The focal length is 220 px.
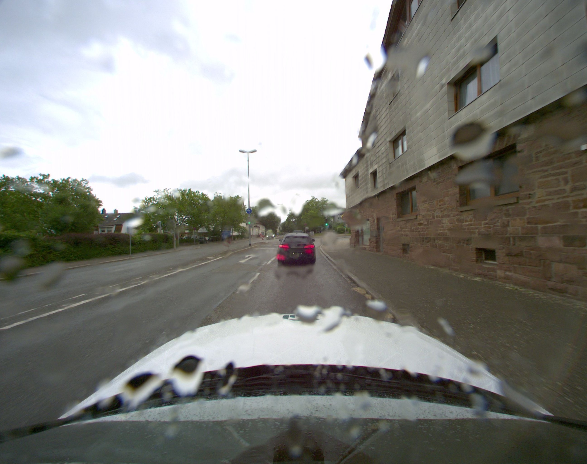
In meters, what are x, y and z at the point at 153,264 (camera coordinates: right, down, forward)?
(-7.24, 1.70, 11.02)

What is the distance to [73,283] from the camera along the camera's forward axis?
718cm

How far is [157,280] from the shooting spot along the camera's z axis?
23.0 feet

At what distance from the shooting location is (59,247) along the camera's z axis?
13630 mm

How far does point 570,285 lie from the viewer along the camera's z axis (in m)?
3.96

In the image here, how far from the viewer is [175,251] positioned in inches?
870

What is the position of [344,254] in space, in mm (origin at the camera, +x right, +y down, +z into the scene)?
(2961, 1454, 13783)

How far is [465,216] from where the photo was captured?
644cm

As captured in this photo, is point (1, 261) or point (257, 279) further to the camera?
point (1, 261)

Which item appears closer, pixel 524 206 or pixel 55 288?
pixel 524 206

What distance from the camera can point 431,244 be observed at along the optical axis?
7832 mm

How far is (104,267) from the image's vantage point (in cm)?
1123

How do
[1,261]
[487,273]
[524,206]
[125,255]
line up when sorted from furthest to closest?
[125,255] → [1,261] → [487,273] → [524,206]

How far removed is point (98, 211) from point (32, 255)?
26.2m

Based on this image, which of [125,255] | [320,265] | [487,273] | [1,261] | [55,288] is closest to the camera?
[487,273]

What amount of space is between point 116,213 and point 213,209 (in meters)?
30.1

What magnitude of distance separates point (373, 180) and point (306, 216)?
207 ft

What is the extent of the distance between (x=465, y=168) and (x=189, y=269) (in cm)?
1040

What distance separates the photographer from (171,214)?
145 ft

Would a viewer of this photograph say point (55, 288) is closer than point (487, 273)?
No

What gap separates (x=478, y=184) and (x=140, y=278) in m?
11.1

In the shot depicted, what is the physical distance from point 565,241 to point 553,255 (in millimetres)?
316

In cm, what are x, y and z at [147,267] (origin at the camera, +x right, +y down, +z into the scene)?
(-699, 171, 1023)
